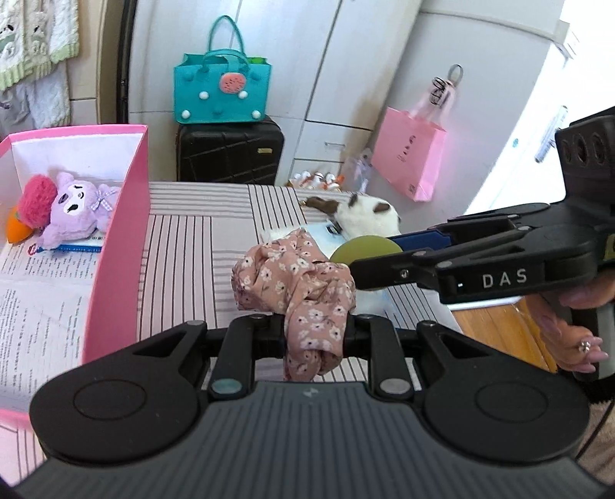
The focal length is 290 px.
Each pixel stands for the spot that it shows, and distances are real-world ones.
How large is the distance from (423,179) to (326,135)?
506mm

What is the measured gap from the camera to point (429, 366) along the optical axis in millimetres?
77

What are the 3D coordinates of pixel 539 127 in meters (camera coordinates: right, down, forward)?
(0.677, -0.324, 0.594)

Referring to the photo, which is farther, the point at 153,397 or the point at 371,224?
the point at 371,224

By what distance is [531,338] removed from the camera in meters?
1.24

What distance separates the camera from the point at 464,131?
77.6cm

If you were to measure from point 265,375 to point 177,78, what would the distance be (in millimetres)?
800

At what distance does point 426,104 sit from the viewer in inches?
34.80

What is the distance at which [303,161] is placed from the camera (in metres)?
1.26

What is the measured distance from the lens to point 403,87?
1052 mm

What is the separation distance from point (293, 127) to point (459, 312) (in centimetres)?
117.8

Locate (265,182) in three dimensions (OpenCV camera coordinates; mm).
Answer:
(-156, -193, 999)

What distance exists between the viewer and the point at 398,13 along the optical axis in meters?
0.85

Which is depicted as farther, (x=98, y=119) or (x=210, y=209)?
(x=98, y=119)

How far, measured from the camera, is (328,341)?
0.326 feet

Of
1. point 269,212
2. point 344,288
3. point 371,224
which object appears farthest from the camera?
point 269,212

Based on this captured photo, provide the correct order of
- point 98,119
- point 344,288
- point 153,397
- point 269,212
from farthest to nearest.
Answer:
1. point 98,119
2. point 269,212
3. point 344,288
4. point 153,397

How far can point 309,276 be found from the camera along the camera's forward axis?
0.13m

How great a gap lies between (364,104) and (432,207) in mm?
553

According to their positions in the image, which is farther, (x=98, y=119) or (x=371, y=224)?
(x=98, y=119)

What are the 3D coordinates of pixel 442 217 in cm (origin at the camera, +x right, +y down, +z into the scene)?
(44.4, -6.7, 88.5)

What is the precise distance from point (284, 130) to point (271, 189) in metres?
0.79

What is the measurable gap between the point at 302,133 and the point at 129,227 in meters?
1.06
